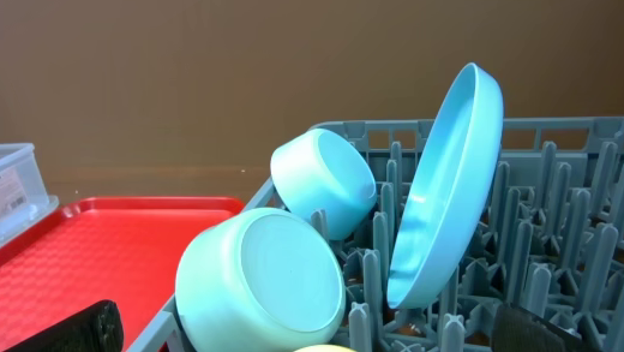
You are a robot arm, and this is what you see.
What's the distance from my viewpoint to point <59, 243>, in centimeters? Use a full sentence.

Point <59, 243> is at a depth of 49.6 centimetres.

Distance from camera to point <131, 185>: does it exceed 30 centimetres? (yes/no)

yes

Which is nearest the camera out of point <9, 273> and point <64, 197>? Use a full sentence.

Between point <9, 273> and point <64, 197>, the one that comes first in depth is point <9, 273>.

